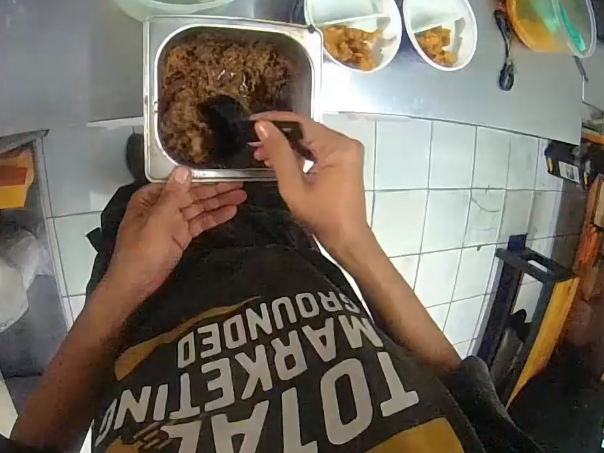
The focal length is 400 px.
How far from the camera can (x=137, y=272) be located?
332 millimetres

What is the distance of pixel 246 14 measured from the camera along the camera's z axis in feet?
1.394

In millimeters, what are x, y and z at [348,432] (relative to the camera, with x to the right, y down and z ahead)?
(35, 124, 226)

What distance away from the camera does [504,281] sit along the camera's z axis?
2.067m

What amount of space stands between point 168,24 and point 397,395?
1.148 ft

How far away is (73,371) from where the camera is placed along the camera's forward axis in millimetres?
307

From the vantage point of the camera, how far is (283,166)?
328 mm

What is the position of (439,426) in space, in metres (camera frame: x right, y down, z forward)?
(0.096, 0.122, 0.228)

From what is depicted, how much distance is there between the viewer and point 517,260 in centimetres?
199.6

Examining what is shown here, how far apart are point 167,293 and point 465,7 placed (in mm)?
539

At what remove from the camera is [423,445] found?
214mm

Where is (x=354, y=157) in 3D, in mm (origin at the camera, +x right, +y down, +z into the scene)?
(45, -56, 327)

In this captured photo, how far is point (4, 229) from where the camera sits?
0.876 meters

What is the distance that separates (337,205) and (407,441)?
18.4cm

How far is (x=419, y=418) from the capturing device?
9.17 inches
